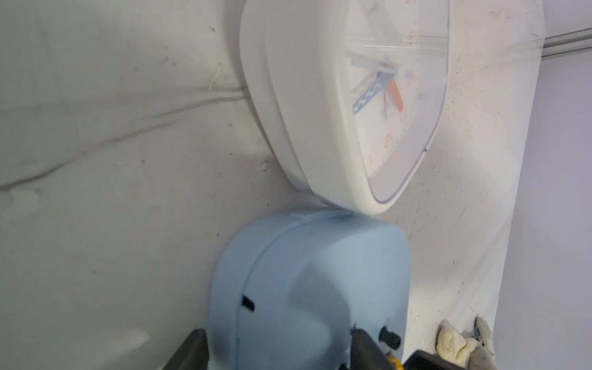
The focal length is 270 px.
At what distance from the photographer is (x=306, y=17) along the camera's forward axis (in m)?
0.07

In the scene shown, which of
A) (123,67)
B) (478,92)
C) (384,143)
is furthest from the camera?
(478,92)

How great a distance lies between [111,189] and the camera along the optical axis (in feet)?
0.24

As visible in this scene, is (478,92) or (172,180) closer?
(172,180)

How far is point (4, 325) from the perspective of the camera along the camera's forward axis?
0.201 ft

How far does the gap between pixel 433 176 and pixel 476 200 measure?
0.16m

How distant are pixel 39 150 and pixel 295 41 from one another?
0.228 ft

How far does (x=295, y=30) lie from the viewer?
71 millimetres

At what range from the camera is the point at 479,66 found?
30.6 centimetres

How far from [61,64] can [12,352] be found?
0.229ft

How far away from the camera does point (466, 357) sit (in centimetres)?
35.7

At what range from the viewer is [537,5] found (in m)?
0.49

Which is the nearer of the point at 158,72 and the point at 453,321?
the point at 158,72

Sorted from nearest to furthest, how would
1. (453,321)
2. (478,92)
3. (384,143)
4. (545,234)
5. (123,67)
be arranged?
(123,67) < (384,143) < (478,92) < (453,321) < (545,234)

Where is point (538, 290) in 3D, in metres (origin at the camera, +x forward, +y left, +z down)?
(0.566, -0.494, 0.202)

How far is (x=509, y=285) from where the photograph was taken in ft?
1.95

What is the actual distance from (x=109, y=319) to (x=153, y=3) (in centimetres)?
9.0

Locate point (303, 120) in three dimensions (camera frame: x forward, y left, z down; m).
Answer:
(0.083, -0.002, -0.018)

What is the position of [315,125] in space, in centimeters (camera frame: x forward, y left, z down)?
(8.2, -0.5, -1.7)

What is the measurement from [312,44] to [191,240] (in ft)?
0.23

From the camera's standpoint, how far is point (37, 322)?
6.6 centimetres

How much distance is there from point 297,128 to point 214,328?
0.236ft

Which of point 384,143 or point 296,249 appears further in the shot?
point 384,143
